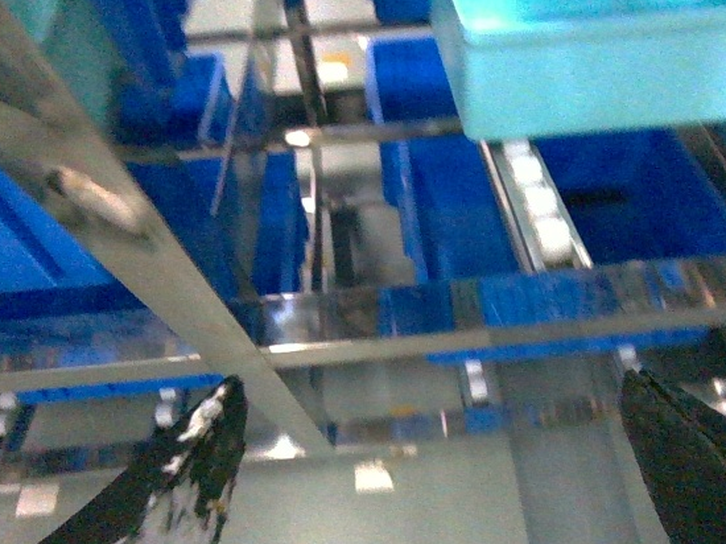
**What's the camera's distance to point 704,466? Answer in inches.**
3.0

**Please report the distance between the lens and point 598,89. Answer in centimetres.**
40.2

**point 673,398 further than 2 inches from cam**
yes

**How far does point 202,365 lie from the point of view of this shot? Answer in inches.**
13.2

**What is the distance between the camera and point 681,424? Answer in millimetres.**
81

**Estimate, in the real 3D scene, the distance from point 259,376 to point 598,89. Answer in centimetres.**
33.0

